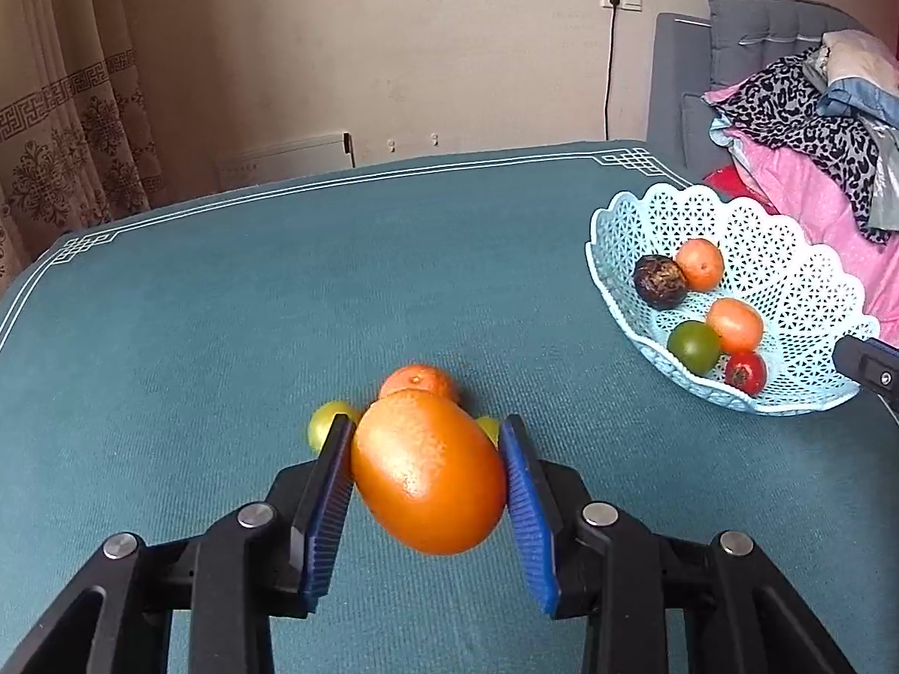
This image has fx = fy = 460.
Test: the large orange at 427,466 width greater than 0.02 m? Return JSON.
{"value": true}

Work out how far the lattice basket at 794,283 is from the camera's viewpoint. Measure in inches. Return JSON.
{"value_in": 10.7}

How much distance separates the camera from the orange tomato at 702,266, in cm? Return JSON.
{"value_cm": 28.7}

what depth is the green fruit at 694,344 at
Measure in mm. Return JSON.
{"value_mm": 235}

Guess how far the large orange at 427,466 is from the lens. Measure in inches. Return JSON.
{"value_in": 3.9}

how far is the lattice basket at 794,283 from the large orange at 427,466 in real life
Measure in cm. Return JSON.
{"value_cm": 33.9}

